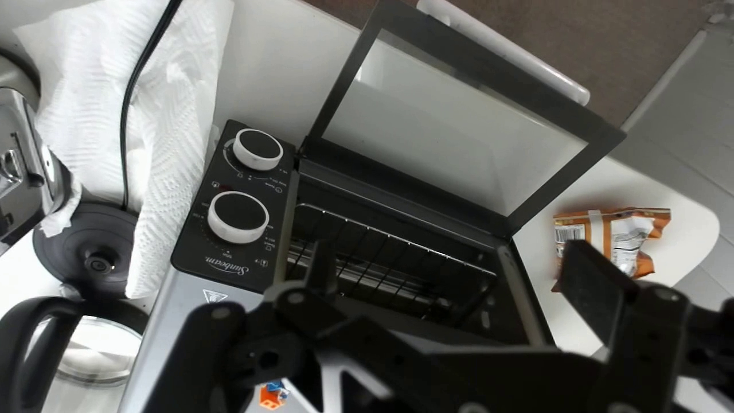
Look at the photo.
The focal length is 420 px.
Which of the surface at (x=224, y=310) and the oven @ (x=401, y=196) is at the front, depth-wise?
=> The surface at (x=224, y=310)
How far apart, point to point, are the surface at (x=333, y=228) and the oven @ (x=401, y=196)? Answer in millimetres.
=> 84 mm
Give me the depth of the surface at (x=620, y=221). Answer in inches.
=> 19.9 in
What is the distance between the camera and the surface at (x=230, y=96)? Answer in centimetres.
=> 42.3 cm
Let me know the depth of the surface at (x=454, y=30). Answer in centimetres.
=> 34.2 cm
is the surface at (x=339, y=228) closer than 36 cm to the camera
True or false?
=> False
